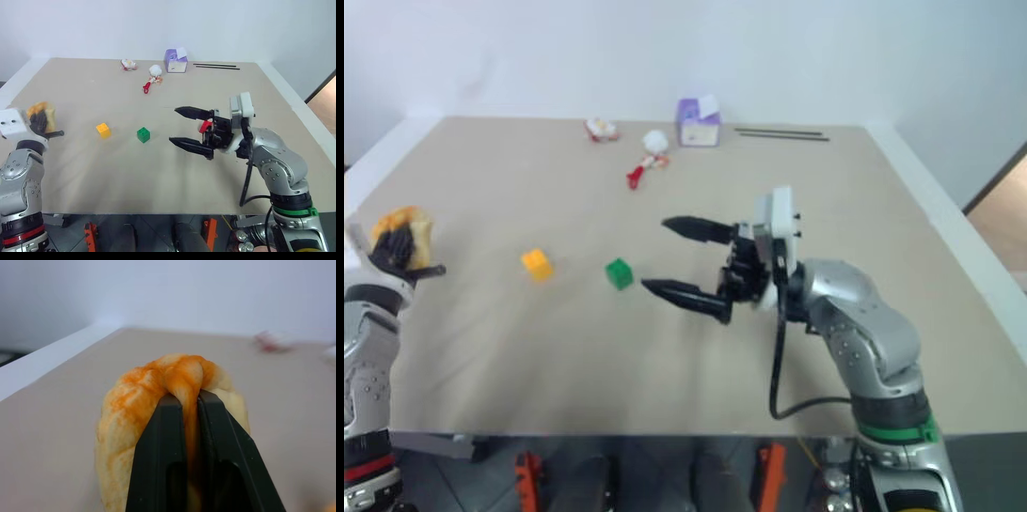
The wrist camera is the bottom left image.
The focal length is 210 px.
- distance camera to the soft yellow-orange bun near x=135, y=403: 4 inches.
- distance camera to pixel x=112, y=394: 4 inches.
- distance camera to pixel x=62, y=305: 31 inches.
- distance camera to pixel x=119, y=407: 4 inches.
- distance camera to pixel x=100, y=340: 28 inches.
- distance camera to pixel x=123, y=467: 3 inches.
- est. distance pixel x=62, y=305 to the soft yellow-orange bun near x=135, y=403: 34 inches.
